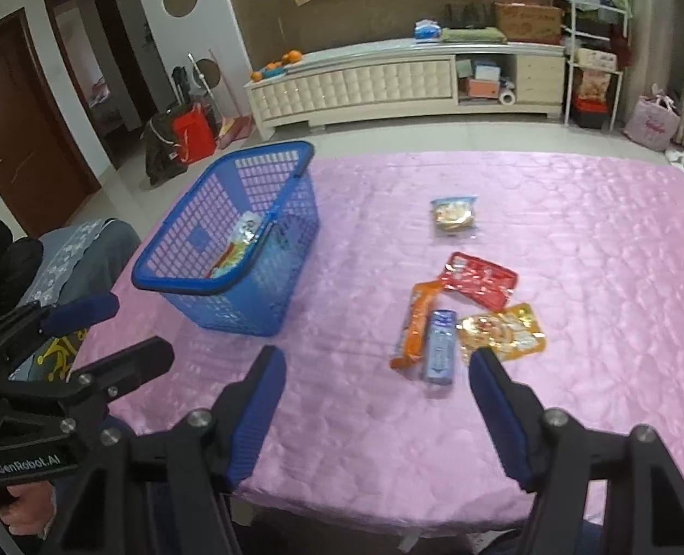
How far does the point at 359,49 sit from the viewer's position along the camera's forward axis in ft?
4.618

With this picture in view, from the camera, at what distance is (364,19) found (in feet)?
4.754

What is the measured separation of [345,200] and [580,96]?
153.9 cm

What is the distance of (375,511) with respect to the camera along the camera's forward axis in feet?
0.789

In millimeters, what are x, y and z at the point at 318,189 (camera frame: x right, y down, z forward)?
(-42, -151, 563)

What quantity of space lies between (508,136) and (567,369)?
1.401m

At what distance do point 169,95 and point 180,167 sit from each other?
163.3cm

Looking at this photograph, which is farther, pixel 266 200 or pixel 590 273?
pixel 266 200

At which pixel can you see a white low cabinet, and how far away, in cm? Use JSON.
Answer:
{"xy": [402, 80], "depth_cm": 141.2}

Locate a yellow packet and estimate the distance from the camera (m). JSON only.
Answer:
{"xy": [503, 333], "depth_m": 0.313}

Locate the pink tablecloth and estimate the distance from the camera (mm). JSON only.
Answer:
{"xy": [620, 276], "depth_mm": 308}

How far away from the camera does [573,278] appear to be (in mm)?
331

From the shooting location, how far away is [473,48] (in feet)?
3.897

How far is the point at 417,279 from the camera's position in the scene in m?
0.393

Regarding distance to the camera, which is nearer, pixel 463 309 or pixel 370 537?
pixel 463 309

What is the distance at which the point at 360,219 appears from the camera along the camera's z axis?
48.7cm

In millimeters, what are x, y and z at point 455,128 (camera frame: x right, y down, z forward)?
(541, -729, 1440)

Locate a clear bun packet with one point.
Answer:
(454, 216)

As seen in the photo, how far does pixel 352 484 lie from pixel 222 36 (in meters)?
2.283

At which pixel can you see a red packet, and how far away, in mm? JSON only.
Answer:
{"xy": [479, 279], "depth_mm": 362}

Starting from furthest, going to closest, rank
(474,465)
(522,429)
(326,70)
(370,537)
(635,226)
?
(326,70) > (370,537) > (635,226) > (474,465) > (522,429)

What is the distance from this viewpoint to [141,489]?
63mm

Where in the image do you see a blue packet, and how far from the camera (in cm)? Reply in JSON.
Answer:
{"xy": [441, 344], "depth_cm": 31.3}
